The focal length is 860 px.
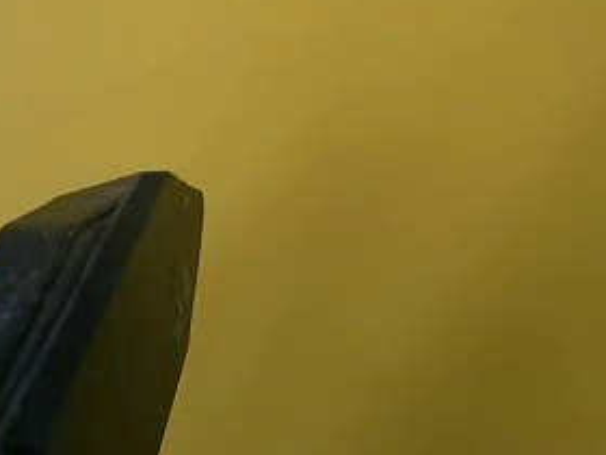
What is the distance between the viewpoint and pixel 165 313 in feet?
0.29

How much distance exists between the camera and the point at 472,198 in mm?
122

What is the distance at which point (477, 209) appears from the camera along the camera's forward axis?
4.74 inches

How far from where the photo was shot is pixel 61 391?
0.210 feet

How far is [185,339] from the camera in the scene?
97 millimetres

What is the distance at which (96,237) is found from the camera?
7.6 cm

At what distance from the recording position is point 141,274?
0.260ft

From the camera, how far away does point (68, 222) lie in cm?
7.9
